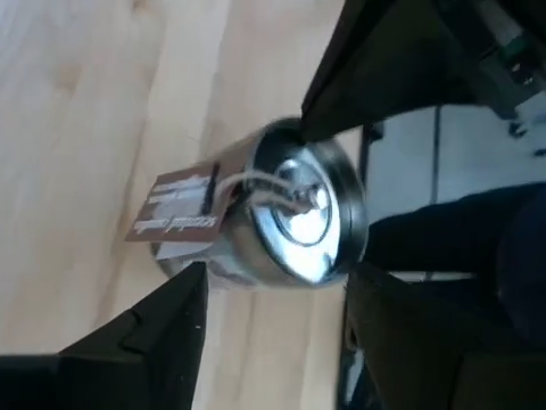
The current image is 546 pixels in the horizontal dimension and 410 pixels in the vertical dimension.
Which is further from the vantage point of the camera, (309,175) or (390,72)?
(309,175)

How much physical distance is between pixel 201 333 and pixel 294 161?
9.2cm

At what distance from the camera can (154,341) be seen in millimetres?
61

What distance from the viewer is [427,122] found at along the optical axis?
2289 mm

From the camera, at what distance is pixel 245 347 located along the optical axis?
0.953ft

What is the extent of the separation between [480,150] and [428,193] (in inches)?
32.21

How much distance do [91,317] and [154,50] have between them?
192 mm

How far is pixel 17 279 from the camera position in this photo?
19.4 cm

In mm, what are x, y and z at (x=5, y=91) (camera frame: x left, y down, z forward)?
(156, -66, 200)

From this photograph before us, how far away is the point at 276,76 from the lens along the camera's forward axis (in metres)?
0.346

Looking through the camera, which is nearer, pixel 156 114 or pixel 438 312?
pixel 438 312

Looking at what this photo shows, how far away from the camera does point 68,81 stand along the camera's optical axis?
22.4 centimetres

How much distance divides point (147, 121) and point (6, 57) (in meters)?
0.090

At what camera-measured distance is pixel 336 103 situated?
0.510 ft

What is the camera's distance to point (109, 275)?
22.8 cm

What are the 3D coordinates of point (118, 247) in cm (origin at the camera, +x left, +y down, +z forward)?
(10.2, 2.8, 23.4)

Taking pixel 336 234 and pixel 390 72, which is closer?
pixel 390 72

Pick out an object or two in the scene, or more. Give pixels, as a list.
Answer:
- string (266,177)
